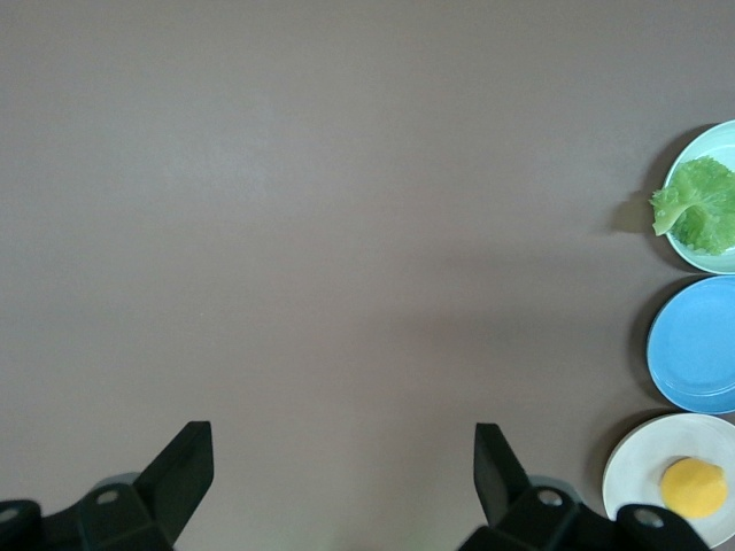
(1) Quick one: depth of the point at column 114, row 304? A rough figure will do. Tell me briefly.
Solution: About 624 millimeters from the camera.
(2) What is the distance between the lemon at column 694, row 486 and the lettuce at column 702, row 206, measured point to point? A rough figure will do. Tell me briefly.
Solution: About 391 millimeters, straight-line.
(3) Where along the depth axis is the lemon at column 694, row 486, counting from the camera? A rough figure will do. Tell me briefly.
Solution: The camera is 622 millimeters from the lemon at column 694, row 486.
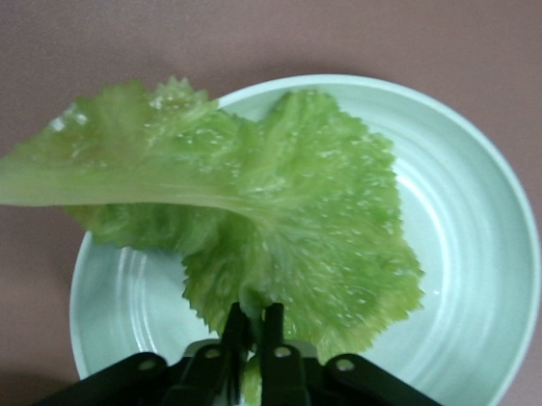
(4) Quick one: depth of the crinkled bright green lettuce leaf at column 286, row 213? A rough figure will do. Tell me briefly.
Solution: About 149 millimeters from the camera.
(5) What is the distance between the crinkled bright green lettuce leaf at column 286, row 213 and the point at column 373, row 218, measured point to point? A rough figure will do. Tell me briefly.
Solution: About 38 millimeters, straight-line.
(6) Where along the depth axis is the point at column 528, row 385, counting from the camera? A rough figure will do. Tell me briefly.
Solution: The camera is 217 millimeters from the point at column 528, row 385.
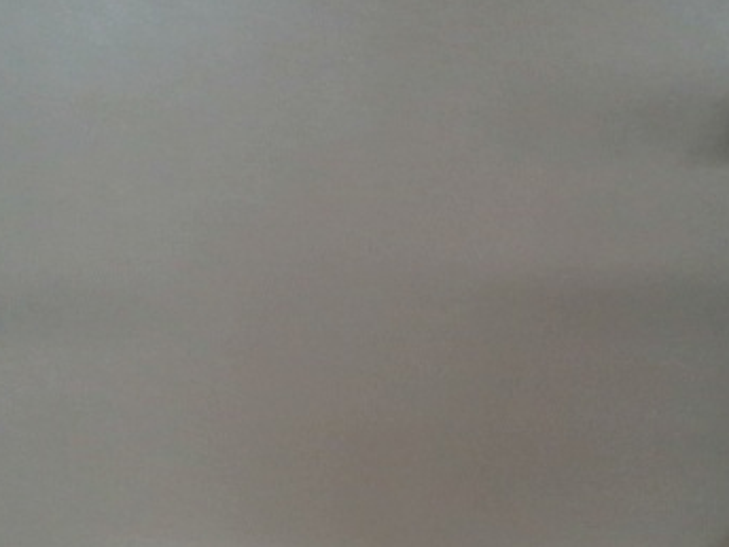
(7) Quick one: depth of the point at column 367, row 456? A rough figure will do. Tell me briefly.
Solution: About 522 millimeters from the camera.
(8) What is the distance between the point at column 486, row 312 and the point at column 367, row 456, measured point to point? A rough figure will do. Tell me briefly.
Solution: About 122 millimeters, straight-line.
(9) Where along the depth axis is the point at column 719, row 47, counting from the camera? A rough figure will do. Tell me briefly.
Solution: The camera is 444 millimeters from the point at column 719, row 47.
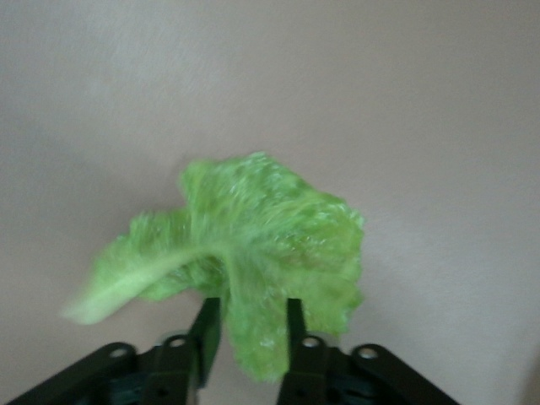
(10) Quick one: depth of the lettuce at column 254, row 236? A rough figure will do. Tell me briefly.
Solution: About 183 millimeters from the camera.
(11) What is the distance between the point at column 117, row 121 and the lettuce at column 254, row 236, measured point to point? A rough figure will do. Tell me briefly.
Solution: About 108 millimeters, straight-line.
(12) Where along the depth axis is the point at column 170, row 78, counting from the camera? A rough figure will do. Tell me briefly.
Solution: The camera is 197 millimeters from the point at column 170, row 78.
